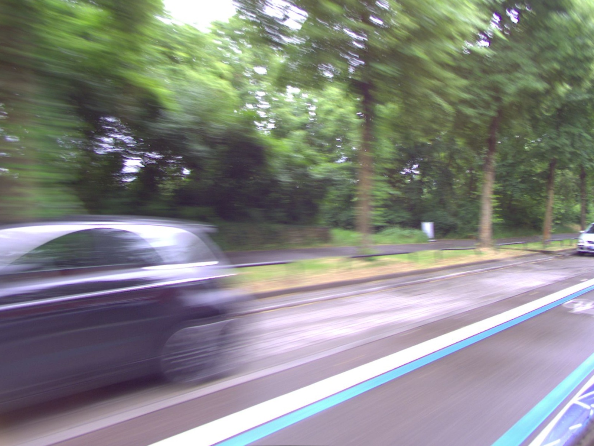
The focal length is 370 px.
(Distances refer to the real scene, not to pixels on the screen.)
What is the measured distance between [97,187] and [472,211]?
1042 inches

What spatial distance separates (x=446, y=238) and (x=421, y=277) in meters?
16.0

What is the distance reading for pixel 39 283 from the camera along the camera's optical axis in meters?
3.78

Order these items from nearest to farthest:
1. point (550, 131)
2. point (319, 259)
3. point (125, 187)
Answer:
1. point (319, 259)
2. point (125, 187)
3. point (550, 131)

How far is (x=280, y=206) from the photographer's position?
1673 cm

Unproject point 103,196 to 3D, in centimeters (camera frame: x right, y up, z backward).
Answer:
(-586, 77, -1102)

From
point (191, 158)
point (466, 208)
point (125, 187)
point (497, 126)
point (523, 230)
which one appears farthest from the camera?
point (523, 230)

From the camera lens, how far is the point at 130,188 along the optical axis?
13.1 metres

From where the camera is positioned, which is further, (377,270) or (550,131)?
(550,131)

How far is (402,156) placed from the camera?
26.5 meters

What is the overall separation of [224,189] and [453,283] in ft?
26.9

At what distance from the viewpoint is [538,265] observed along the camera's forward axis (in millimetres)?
12670

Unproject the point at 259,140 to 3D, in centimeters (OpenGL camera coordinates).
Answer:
(-132, 279, -1283)

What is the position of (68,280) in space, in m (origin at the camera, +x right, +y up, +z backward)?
(-2.48, -0.60, -3.94)

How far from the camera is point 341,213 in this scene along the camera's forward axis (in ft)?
77.2

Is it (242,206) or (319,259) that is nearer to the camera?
(319,259)

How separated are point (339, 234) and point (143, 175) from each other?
9.78 m

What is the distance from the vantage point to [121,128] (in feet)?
36.0

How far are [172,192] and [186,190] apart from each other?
75.0 inches

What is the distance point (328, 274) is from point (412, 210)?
23.2 m

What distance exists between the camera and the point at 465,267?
11208 millimetres

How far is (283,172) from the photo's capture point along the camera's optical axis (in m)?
15.2

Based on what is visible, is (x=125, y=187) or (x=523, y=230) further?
(x=523, y=230)
